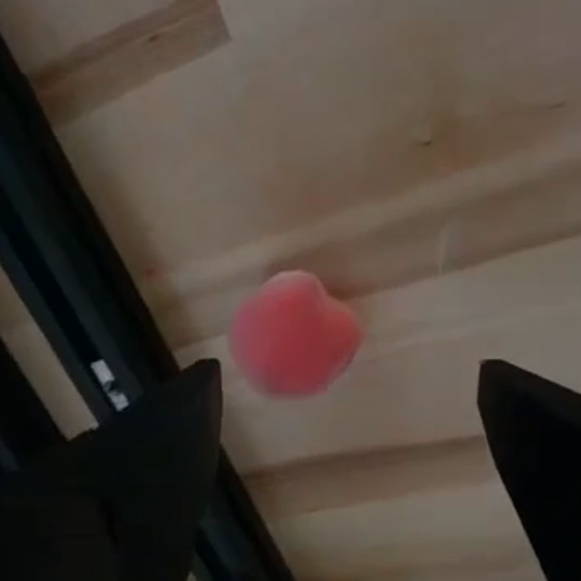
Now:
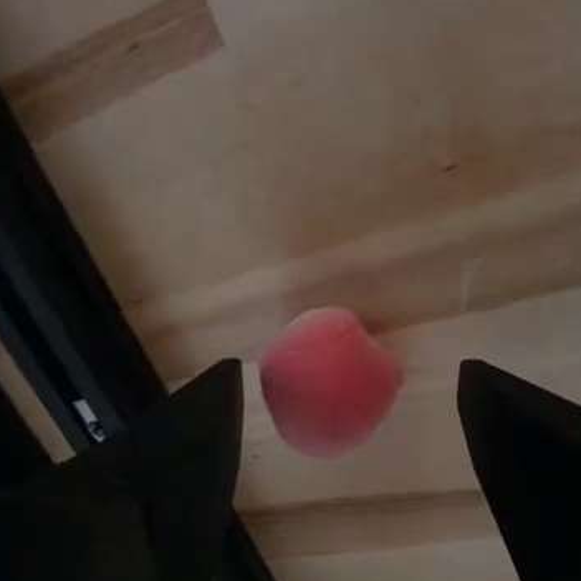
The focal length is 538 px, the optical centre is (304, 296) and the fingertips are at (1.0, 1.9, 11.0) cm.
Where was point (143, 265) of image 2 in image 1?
[152, 240]
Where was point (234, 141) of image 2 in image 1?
[236, 123]
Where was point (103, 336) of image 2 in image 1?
[118, 303]
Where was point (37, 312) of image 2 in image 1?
[62, 279]
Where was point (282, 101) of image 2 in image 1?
[280, 88]
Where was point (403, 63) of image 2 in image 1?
[387, 54]
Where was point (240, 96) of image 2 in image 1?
[243, 85]
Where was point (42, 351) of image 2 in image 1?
[64, 316]
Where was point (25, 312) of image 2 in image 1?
[50, 280]
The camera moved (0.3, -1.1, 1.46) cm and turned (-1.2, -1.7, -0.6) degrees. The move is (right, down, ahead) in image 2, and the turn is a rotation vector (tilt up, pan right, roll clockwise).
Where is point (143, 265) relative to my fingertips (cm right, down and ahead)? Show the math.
Same point in image 1: (152, 240)
Lens distortion: small
Corrected for the turn = (152, 240) rotated by (1.2, 1.7, 0.6) degrees = (169, 228)
Parallax in y = 228 - 265 = -37 px
Pixels from centre = 228 - 296 = -68 px
Depth = (focal length * move down - pixels from centre * move ahead) / parallax = (538 * (-1.1) - (-68) * 1.46) / (-37) = (-591.8 - (-99.28)) / (-37) = -492.52 / (-37) = 13.3 cm
Right of the camera = (x - centre x) * depth / focal length = (143 - 304) * 13.3 / 538 = -4.0 cm
Down from the camera = (y - centre y) * depth / focal length = (265 - 296) * 13.3 / 538 = -0.8 cm
From the fingertips = (right, down, depth) - fingertips = (-4.0, -0.8, 13.3) - (1.0, 1.9, 11.0) = (-5.0, -2.7, 2.3) cm
If I closed now, would that point be between the fingertips? no
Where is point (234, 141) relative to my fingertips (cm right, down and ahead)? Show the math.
Same point in image 1: (236, 123)
Lens distortion: small
Corrected for the turn = (236, 123) rotated by (1.2, 1.7, 0.6) degrees = (254, 110)
Parallax in y = 110 - 141 = -31 px
Pixels from centre = 110 - 296 = -186 px
Depth = (focal length * move down - pixels from centre * move ahead) / parallax = (538 * (-1.1) - (-186) * 1.46) / (-31) = (-591.8 - (-271.56)) / (-31) = -320.24 / (-31) = 10.3 cm
Right of the camera = (x - centre x) * depth / focal length = (234 - 304) * 10.3 / 538 = -1.3 cm
Down from the camera = (y - centre y) * depth / focal length = (141 - 296) * 10.3 / 538 = -3.0 cm
From the fingertips = (right, down, depth) - fingertips = (-1.3, -3.0, 10.3) - (1.0, 1.9, 11.0) = (-2.3, -4.9, -0.7) cm
If I closed now, would that point be between the fingertips? no
